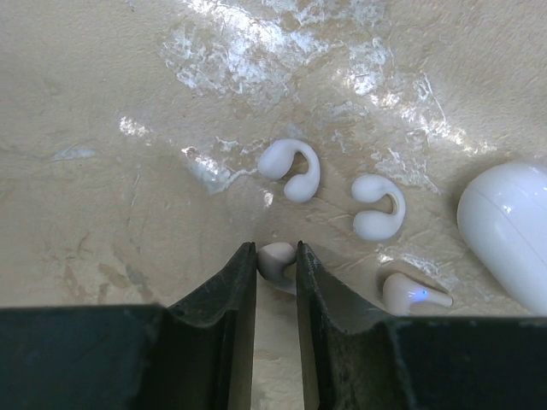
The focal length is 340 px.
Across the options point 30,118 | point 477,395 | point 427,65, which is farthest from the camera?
point 30,118

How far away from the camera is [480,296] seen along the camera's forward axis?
0.492 feet

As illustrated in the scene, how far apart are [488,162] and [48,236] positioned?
8.43 inches

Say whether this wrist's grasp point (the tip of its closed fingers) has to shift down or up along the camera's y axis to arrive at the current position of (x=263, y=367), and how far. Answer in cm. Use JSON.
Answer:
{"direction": "down", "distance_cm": 6.5}

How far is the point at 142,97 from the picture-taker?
0.15m

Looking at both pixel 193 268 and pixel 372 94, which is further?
pixel 193 268

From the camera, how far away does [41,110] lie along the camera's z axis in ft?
0.52

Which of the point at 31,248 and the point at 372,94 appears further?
the point at 31,248

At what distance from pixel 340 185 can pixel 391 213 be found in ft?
0.08

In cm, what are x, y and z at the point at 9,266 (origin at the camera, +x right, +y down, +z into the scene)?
(-15.0, 3.1, 18.4)

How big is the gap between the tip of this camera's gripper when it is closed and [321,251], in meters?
0.02

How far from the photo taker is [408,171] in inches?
5.58

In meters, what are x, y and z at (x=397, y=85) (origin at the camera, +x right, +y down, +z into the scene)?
(0.047, -0.050, 0.134)

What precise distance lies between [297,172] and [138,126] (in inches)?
3.02

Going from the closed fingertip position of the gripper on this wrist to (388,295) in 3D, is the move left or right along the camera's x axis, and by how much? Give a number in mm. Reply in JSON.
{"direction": "right", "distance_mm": 49}

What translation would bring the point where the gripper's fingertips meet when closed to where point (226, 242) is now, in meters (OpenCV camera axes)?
(-0.025, -0.003, 0.012)

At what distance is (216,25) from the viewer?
0.14 metres

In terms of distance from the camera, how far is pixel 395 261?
0.499 ft

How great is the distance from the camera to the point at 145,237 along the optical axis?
0.17m

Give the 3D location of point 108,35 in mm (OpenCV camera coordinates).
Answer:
(-76, -77, 146)

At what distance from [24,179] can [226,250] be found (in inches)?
4.37

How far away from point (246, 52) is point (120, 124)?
6.7cm

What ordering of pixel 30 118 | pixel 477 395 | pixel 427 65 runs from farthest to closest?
pixel 30 118
pixel 427 65
pixel 477 395

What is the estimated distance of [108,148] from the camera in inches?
6.26

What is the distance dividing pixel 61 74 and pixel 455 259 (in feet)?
0.65

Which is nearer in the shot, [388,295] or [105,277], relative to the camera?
[388,295]

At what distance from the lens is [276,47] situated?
0.452 feet
